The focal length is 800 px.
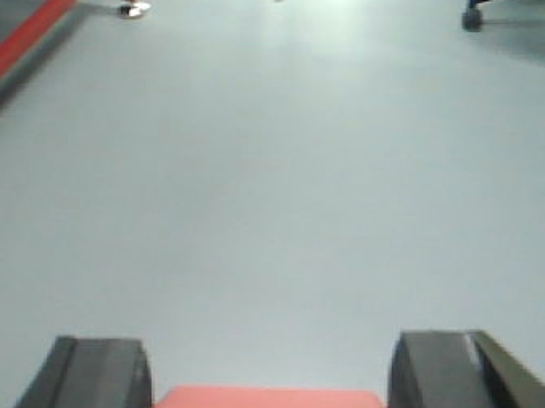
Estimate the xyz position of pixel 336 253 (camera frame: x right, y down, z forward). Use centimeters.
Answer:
(12.2, 9.4, 152.3)

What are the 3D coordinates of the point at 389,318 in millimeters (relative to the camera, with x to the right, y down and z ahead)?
(205, 200, 1412)

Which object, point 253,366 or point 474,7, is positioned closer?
point 253,366

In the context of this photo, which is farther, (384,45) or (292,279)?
(384,45)

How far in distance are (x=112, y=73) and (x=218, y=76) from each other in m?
0.269

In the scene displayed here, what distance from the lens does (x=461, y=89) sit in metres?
1.926

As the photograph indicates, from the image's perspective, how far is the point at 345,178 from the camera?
66.46 inches

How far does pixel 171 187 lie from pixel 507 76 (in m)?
0.890

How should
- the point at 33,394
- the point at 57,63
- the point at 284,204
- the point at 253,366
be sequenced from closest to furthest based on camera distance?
the point at 33,394 < the point at 253,366 < the point at 284,204 < the point at 57,63

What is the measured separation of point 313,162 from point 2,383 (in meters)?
0.774

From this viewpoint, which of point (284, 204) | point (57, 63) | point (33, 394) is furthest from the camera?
point (57, 63)

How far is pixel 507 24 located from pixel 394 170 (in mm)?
709

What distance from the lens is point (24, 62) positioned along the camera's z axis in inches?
79.60

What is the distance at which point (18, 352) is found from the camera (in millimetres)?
1344

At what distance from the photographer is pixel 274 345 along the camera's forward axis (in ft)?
4.465

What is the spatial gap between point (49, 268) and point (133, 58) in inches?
29.03

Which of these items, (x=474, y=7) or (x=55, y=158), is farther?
(x=474, y=7)

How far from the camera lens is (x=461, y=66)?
1.997m

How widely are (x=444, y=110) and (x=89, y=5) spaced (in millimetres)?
1053

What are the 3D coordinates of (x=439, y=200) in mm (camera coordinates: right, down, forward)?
(341, -8, 1633)

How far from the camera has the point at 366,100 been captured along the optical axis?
6.215 feet

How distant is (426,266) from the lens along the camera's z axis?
4.920 feet

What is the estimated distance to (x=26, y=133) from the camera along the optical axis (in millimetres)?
1801
